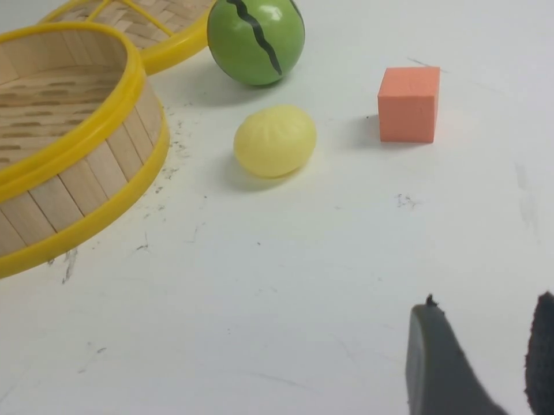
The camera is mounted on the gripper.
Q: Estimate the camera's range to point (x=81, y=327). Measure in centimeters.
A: 28.3 cm
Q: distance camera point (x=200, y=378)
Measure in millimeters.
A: 242 mm
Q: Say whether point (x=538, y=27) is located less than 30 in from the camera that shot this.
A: yep
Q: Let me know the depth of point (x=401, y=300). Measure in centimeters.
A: 24.7 cm
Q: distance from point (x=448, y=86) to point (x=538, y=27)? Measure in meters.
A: 0.093 m
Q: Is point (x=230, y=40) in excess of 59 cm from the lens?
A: nope
